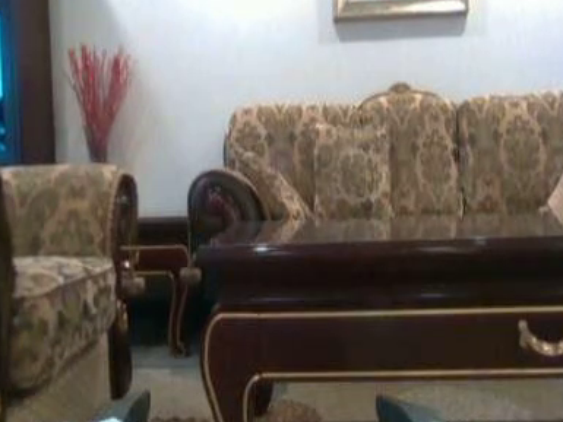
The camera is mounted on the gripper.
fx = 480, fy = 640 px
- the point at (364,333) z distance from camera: 0.93 meters
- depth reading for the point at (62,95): 2.93 meters
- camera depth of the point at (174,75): 2.93 meters
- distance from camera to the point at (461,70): 2.97 meters
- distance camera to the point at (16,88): 2.58 meters
